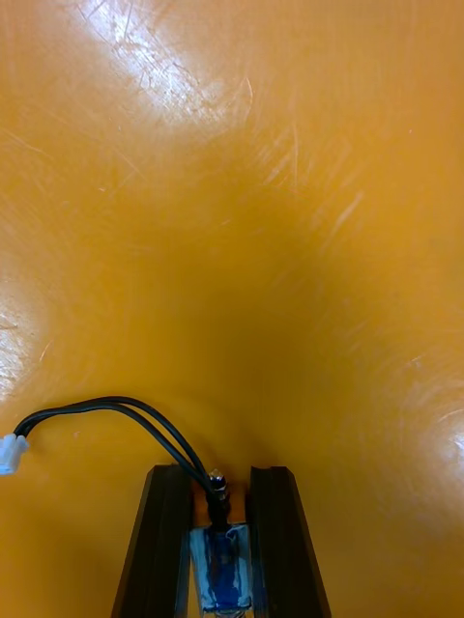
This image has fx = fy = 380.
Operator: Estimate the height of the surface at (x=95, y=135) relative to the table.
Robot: Around 0 mm
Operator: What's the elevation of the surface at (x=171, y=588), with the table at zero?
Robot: Around 35 mm
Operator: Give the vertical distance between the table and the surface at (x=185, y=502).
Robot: Around 15 mm
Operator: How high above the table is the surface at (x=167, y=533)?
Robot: Around 24 mm
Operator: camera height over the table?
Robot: Around 88 mm
